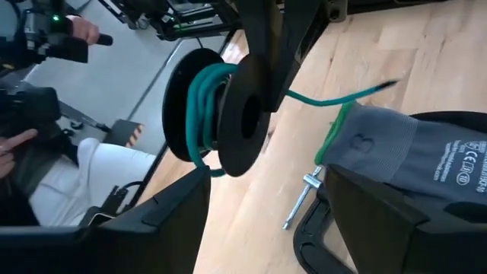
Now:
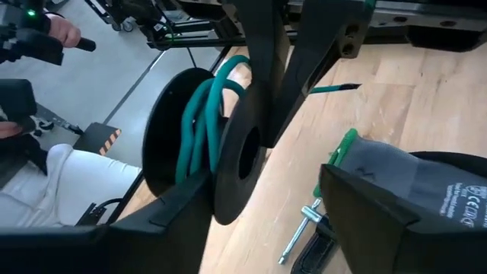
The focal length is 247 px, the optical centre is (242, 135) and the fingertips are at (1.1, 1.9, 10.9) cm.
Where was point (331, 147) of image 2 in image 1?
[332, 116]
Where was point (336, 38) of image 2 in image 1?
[321, 4]
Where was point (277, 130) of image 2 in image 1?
[277, 95]
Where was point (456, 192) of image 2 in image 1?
[454, 149]
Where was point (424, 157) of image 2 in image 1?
[424, 118]
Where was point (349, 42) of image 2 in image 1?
[334, 7]
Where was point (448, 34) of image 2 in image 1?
out of view
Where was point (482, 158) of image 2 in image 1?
[483, 114]
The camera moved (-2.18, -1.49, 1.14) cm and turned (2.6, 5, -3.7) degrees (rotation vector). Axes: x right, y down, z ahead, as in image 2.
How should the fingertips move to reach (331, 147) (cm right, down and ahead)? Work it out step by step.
Match in image 1: (332, 116)
Lens distortion: small
Corrected for the turn = (332, 116) rotated by (-2.6, -5, 3.7) degrees = (309, 133)
Disparity in x = 309 - 331 = -22 px
Pixels from centre = 309 - 242 = 67 px
Depth = (focal length * move right - pixels from centre * move ahead) / disparity = (247 * (-2.18) - 67 * 1.14) / (-22) = (-538.46 - 76.38) / (-22) = -614.84 / (-22) = 27.9 cm
Right of the camera = (x - centre x) * depth / focal length = (331 - 242) * 27.9 / 247 = 10.1 cm
Down from the camera = (y - centre y) * depth / focal length = (147 - 135) * 27.9 / 247 = 1.4 cm
From the fingertips = (right, down, depth) - fingertips = (10.1, 1.4, 27.9) - (1.1, 1.9, 10.9) = (9.0, -0.5, 17.0) cm
Between the fingers? no
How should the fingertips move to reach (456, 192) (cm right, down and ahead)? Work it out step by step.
Match in image 1: (454, 149)
Lens distortion: small
Corrected for the turn = (454, 149) rotated by (-2.6, -5, 3.7) degrees = (418, 171)
Disparity in x = 418 - 456 = -38 px
Pixels from centre = 418 - 242 = 176 px
Depth = (focal length * move right - pixels from centre * move ahead) / disparity = (247 * (-2.18) - 176 * 1.14) / (-38) = (-538.46 - 200.64) / (-38) = -739.1 / (-38) = 19.4 cm
Right of the camera ≈ 17.0 cm
Down from the camera ≈ 4.6 cm
From the fingertips = (right, down, depth) - fingertips = (17.0, 4.6, 19.4) - (1.1, 1.9, 10.9) = (15.9, 2.7, 8.5) cm
Between the fingers? no
